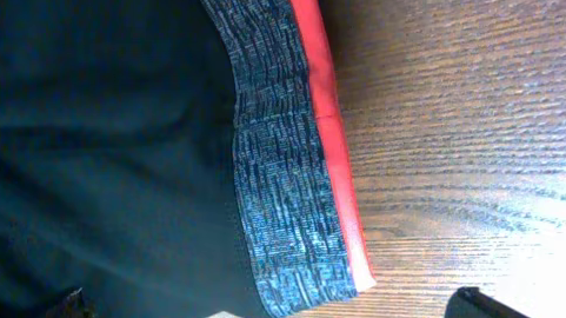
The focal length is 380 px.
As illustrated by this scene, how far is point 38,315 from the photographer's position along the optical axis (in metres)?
0.073

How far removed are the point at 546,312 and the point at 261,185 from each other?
12.5 centimetres

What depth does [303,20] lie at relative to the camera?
13.2 centimetres

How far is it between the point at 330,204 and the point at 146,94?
101 mm

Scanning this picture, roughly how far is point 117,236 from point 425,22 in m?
0.173

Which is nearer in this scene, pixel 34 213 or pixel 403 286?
pixel 403 286

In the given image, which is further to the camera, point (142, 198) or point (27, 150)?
point (27, 150)

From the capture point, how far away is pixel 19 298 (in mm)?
243

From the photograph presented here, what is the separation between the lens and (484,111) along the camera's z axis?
14.5 cm

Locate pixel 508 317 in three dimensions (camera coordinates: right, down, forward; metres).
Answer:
(0.044, 0.031, 0.075)

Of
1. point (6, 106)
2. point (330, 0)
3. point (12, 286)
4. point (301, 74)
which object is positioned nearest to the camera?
point (301, 74)

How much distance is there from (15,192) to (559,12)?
10.66 inches

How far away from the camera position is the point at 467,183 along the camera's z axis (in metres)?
0.153

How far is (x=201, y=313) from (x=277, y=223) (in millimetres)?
100

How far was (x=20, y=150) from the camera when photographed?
0.208 metres

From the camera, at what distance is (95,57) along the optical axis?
183 mm

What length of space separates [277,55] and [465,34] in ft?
0.226

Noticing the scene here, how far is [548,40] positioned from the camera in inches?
5.27

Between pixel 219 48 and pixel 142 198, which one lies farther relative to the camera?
pixel 142 198

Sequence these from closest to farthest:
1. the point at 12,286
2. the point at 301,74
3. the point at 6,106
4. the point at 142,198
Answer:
the point at 301,74
the point at 142,198
the point at 6,106
the point at 12,286

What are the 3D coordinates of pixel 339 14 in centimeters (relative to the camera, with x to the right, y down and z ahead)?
(2.2, -5.7, 15.4)

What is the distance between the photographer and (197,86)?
16.8cm

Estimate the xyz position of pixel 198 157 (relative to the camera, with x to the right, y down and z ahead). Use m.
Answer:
(-0.038, -0.001, 0.168)
